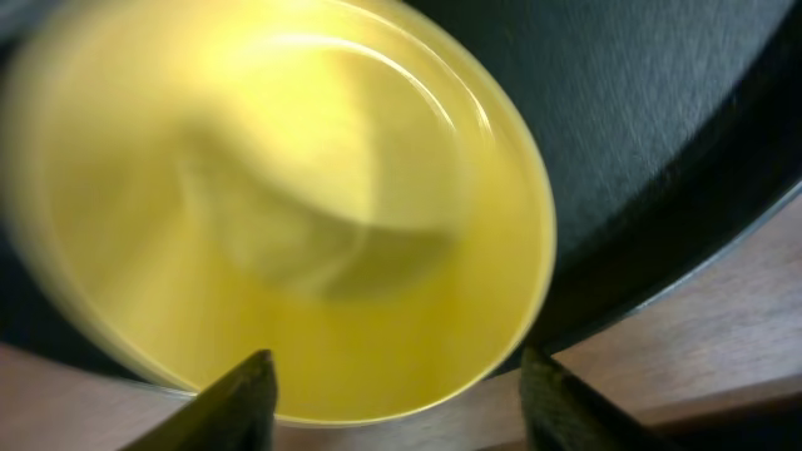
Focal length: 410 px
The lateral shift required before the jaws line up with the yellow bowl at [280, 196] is 0.039m left.
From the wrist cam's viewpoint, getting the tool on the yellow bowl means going up.
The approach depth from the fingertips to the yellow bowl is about 0.052m.
